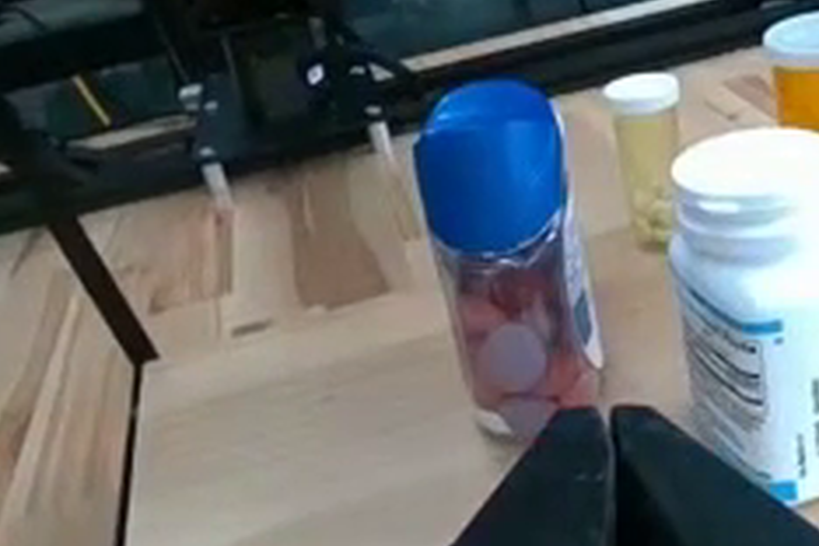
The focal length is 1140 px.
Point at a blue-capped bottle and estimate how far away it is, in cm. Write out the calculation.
Location: (498, 260)
Opposite edges: (439, 272), (584, 246)
Size in pixels = √((584 - 439)² + (272 - 246)²) = 147 px
True size ≈ 4.0 cm
Distance = focal length × true size / size in pixels = 1140 × 4.0 / 147 = 31.0 cm
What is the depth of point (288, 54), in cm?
72.2
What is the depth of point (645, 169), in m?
0.416
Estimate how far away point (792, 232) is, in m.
0.255
